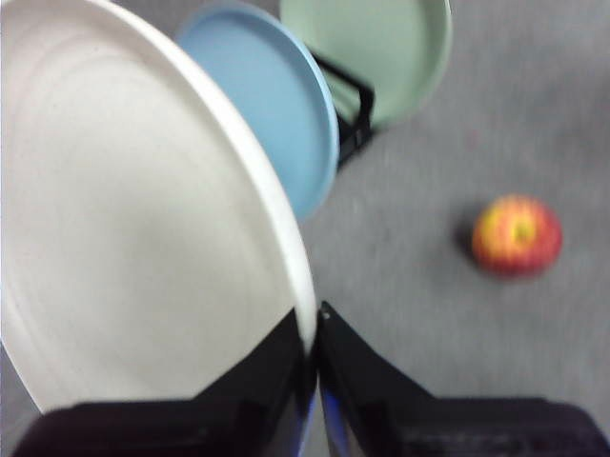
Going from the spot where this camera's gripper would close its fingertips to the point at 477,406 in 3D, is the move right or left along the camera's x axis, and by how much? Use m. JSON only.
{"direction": "right", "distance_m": 0.020}

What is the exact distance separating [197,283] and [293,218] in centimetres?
6.4

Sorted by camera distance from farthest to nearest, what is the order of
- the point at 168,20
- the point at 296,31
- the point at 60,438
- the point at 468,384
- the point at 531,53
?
the point at 168,20
the point at 531,53
the point at 296,31
the point at 468,384
the point at 60,438

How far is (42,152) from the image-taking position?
0.174 metres

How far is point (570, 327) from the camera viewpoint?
1.300ft

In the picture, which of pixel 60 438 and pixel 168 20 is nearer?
pixel 60 438

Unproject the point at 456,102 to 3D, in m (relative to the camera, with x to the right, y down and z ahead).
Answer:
(0.170, -0.150, 0.514)

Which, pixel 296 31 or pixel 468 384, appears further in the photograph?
pixel 296 31

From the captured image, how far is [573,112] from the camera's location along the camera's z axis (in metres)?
0.501

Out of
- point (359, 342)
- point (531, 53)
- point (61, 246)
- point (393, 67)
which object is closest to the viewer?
point (359, 342)

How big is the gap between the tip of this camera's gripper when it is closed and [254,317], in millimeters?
29

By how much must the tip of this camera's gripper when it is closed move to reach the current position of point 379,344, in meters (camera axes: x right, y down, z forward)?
(0.061, 0.075, 0.271)

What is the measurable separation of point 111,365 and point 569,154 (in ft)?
1.598

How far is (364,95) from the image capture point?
439 millimetres

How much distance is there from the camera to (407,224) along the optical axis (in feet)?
1.467

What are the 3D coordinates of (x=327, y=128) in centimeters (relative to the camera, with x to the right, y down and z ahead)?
(1.2, -7.8, 33.3)

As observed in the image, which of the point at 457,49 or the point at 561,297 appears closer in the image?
the point at 561,297

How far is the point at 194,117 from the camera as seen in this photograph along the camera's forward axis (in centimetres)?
13.2

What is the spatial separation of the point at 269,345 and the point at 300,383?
0.013 meters

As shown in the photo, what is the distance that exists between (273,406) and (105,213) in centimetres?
12.3

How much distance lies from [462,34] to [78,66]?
0.531 meters

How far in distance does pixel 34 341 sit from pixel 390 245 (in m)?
0.314

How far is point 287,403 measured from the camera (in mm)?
89

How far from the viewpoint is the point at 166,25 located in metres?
0.603

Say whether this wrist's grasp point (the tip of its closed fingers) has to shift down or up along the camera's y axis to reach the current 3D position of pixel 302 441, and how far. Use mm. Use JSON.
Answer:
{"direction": "down", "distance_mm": 25}

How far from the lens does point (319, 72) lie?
317 millimetres

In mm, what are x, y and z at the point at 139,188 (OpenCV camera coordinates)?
(-61, -15, 155)
